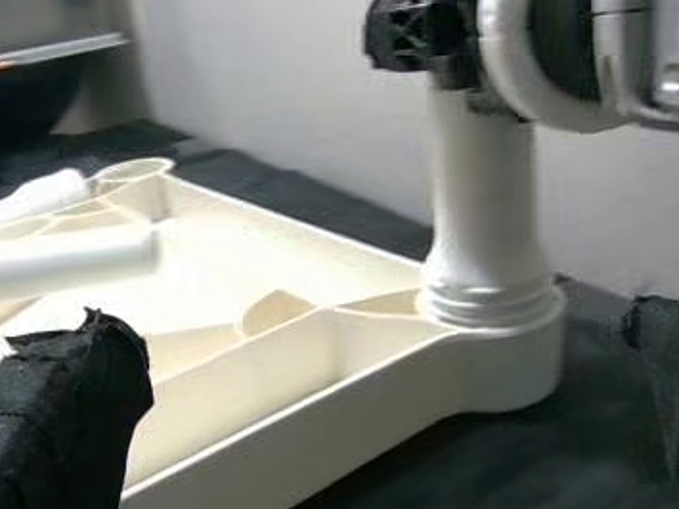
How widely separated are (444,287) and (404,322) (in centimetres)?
2.1

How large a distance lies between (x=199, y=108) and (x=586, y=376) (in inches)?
21.29

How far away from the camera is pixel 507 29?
0.662 feet

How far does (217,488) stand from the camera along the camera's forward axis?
248 mm

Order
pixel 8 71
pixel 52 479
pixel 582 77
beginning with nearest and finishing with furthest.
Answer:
pixel 52 479
pixel 582 77
pixel 8 71

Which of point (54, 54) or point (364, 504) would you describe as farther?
point (54, 54)

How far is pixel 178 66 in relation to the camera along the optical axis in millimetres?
792

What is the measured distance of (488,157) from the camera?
0.918 ft

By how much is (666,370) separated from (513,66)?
5.02 inches

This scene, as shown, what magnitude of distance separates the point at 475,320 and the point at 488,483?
6.1 cm

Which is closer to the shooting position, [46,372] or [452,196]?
[46,372]

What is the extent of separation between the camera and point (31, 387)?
77mm

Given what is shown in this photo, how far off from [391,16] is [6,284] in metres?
0.22

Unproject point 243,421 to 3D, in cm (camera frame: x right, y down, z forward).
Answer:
(-3.7, 6.4, 29.3)

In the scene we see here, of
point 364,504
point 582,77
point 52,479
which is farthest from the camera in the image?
point 364,504

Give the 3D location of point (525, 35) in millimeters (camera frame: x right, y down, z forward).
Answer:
(48, -57, 202)

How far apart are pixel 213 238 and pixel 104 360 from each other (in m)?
0.40

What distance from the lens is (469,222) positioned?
29.1 cm

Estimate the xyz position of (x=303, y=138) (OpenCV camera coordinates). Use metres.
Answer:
(-0.030, -0.094, 0.641)

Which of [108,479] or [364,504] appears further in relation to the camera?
[364,504]

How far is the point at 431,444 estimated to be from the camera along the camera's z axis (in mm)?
300

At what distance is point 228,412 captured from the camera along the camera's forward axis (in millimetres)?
289

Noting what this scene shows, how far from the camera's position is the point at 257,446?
25.3 cm
